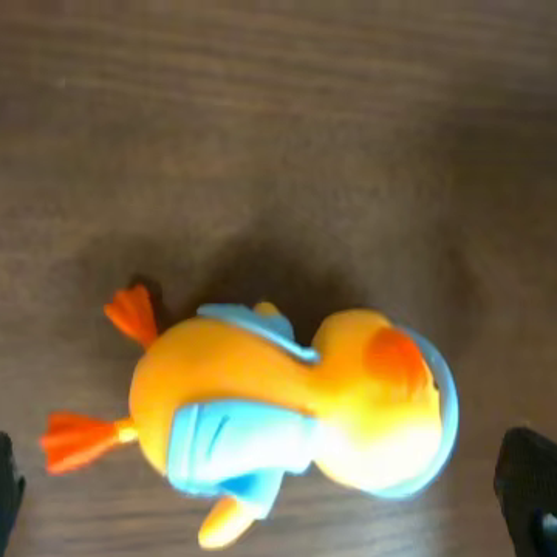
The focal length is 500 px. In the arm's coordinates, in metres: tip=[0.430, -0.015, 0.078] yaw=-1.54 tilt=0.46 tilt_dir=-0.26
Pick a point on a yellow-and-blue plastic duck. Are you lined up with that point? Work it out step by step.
Yellow-and-blue plastic duck: at (300, 409)
Where the gripper would land: (238, 403)
Offset right in the picture: about 0.019 m
Offset up in the picture: about -0.004 m
Picture right, in the arm's axes = (cos(yaw), sin(yaw)) = (cos(-1.54), sin(-1.54)) = (0.031, -1.000)
Picture up, in the arm's axes = (-sin(yaw), cos(yaw)) = (1.000, 0.031)
Move = offset right * picture right + offset up * picture up = 0.019 * (0.031, -1.000) + (-0.004) * (1.000, 0.031) = (-0.003, -0.019) m
Goal = tip + move = (0.430, -0.015) + (-0.003, -0.019) = (0.427, -0.034) m
Length of the move = sqrt((-0.003)^2 + (-0.019)^2) = 0.019 m
Lined up (within 0.02 m)? 0.019 < 0.02, so yes
